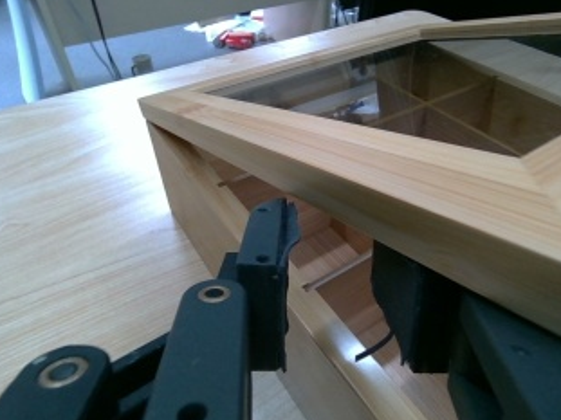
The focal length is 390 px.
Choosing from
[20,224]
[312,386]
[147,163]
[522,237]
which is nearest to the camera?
[522,237]

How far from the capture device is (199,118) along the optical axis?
17.5 cm

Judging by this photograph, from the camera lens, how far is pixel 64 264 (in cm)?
24.8

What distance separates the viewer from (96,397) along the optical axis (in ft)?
0.181

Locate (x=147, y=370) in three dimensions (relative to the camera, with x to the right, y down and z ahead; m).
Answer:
(-0.023, 0.027, 0.068)

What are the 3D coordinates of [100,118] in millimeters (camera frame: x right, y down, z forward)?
(-171, -88, 379)

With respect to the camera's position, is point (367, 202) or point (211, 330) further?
point (367, 202)

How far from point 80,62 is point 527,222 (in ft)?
7.426

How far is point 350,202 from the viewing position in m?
0.088

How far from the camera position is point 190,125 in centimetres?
18.2

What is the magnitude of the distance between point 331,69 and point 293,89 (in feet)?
0.116

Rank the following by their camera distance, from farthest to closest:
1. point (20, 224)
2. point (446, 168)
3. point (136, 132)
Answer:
point (136, 132) > point (20, 224) > point (446, 168)

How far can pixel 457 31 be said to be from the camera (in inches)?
11.23

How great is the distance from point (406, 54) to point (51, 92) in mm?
1833

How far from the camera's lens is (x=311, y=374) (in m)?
0.143

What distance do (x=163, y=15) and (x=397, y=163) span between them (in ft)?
5.529

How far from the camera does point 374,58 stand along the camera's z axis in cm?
29.1

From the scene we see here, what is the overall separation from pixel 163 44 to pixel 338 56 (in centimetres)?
233.8

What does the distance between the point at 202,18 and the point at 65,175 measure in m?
1.532

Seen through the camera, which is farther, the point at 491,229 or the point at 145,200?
the point at 145,200

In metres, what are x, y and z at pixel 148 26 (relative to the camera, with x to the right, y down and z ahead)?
(-0.500, -0.701, 1.510)

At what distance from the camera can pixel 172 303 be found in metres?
0.224

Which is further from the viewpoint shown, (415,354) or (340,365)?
(340,365)
